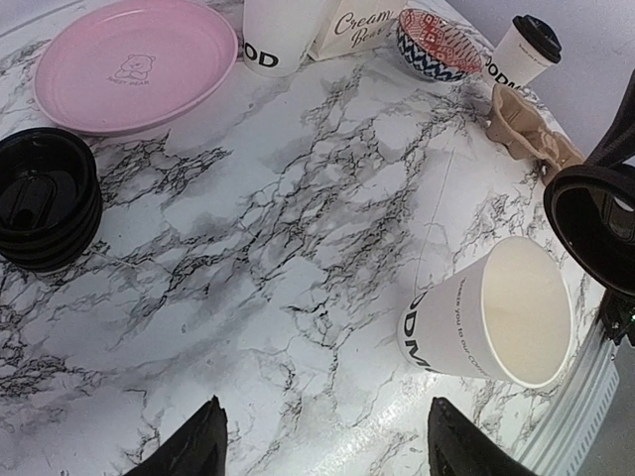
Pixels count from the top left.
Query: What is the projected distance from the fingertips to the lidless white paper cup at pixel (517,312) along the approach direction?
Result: The lidless white paper cup at pixel (517,312) is 10.5cm ahead.
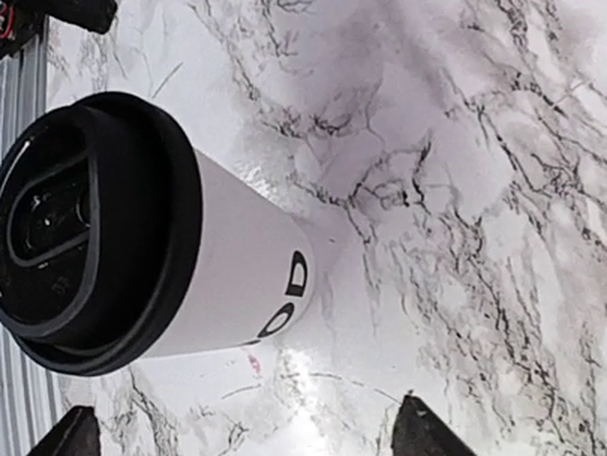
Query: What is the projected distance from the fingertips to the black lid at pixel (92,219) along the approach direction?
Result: The black lid at pixel (92,219) is 4.5cm ahead.
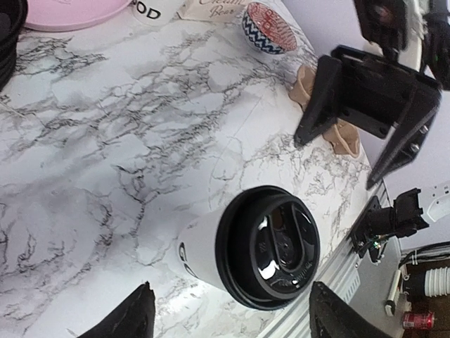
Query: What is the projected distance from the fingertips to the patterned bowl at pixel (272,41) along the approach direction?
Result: The patterned bowl at pixel (272,41) is 33.8cm ahead.
